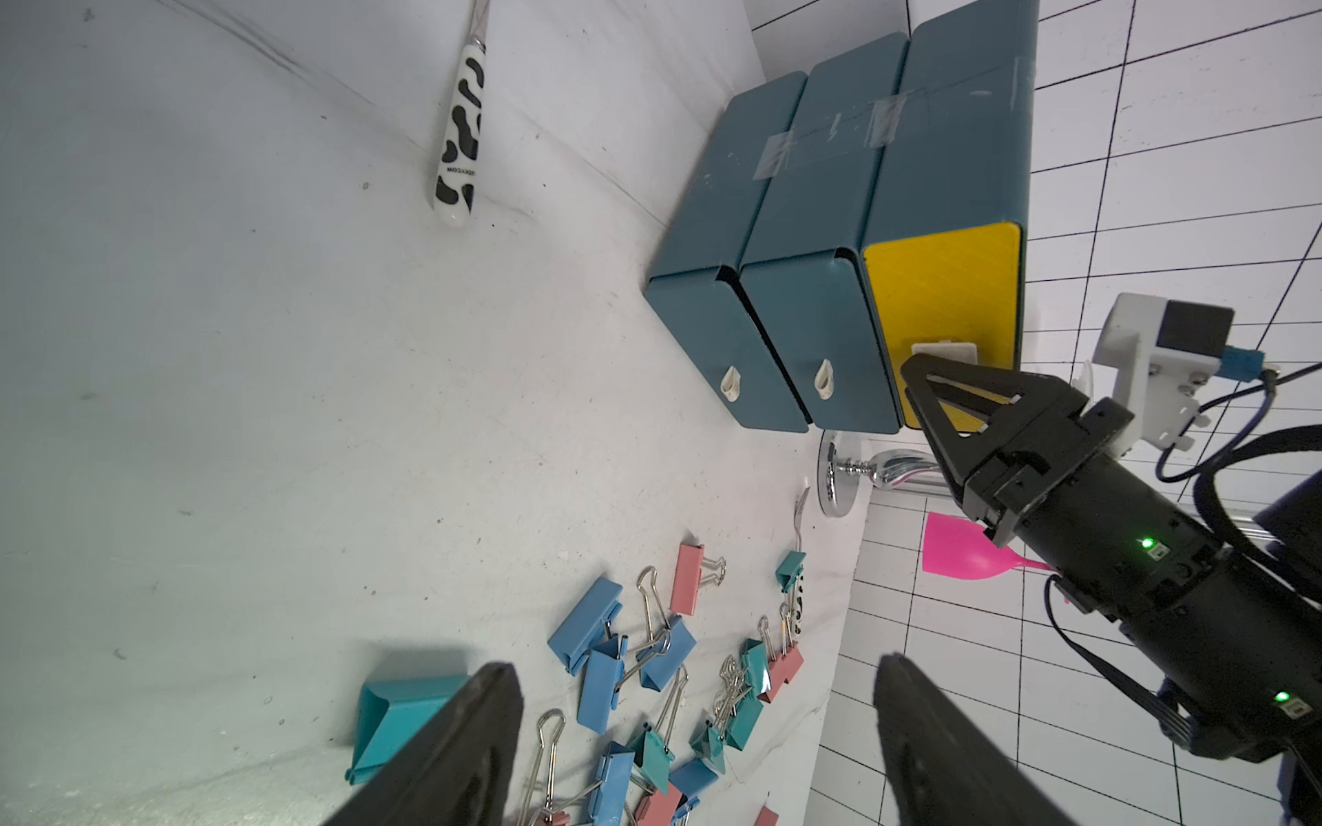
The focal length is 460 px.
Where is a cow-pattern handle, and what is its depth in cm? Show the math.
Position in the image: (456, 173)
Edge pixels: (450, 226), (473, 42)
Span in pixels = sqrt((473 - 450)^2 + (226 - 42)^2) = 185 px
Physical span ≈ 8.5 cm
Depth = focal length * physical span / span in pixels = 460 * 8.5 / 185 = 21.1 cm
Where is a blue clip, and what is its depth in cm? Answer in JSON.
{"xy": [580, 632], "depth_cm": 28.3}
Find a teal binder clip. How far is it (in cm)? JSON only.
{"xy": [396, 707], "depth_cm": 19.0}
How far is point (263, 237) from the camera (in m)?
0.166
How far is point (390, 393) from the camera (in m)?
0.203
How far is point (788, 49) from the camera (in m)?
0.472
